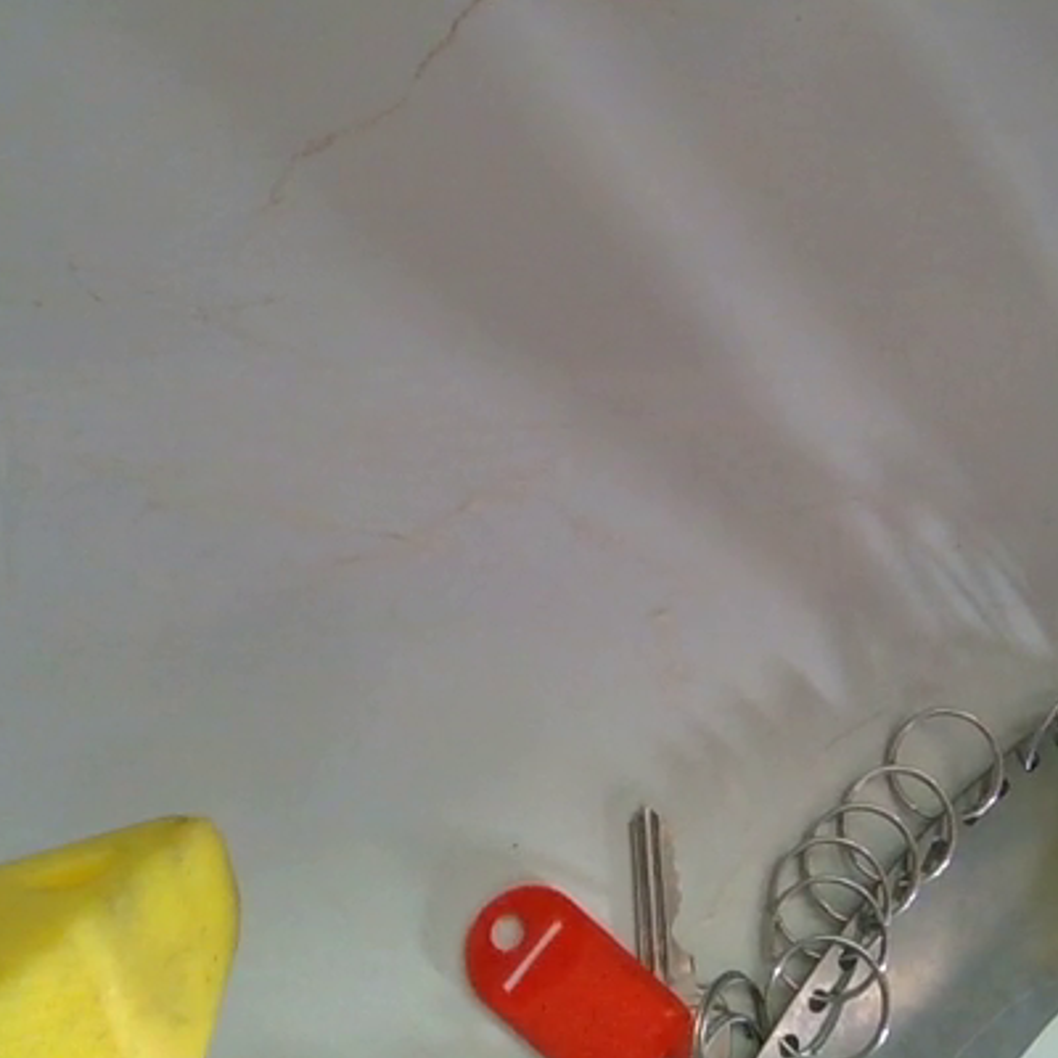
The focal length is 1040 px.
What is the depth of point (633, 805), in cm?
19.5
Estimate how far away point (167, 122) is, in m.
0.18
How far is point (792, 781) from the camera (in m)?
0.21
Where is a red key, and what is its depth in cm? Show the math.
Pixel: (577, 1001)
Edges: (537, 1050), (627, 950)
Apparent size = √((627 − 537)² + (1050 − 950)²) = 135 px
Physical size ≈ 2.2 cm
Depth = focal length × physical size / apparent size = 1040 × 2.2 / 135 = 16.9 cm
